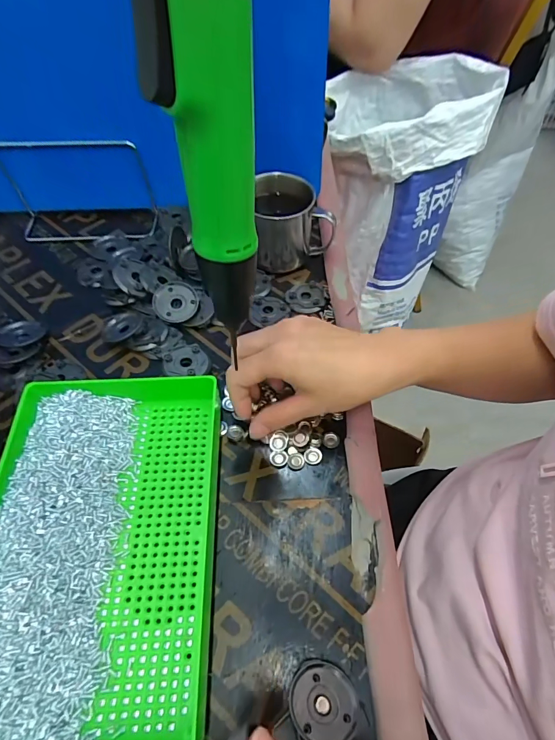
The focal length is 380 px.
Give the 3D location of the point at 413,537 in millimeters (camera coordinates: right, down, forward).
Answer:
(136, 169, 341)

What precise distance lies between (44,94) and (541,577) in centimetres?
55.5

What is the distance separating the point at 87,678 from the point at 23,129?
48.9 centimetres

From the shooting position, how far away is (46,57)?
36.8cm

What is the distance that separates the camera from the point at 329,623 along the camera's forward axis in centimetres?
22.8

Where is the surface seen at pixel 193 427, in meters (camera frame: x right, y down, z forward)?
(-0.067, 0.053, 0.315)

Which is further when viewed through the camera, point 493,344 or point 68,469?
point 493,344

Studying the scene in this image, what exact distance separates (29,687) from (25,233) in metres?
0.470

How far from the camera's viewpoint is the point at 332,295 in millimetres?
412

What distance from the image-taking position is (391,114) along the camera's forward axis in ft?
3.083

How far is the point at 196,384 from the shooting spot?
314 mm

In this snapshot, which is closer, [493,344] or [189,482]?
[189,482]

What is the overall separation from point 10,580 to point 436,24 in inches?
45.14

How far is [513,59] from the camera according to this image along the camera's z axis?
93.4 cm

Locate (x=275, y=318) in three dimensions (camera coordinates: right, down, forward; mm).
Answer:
(0, -44, 396)

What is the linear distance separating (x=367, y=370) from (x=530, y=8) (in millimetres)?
1011

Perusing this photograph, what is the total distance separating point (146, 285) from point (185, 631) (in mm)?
314

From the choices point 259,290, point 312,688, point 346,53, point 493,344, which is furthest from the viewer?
point 346,53

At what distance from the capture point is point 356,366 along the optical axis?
0.903ft

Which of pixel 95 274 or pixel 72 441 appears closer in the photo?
pixel 72 441

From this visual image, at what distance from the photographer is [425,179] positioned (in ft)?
2.635

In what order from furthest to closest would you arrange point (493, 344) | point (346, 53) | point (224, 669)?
point (346, 53), point (493, 344), point (224, 669)

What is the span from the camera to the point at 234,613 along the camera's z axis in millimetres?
235
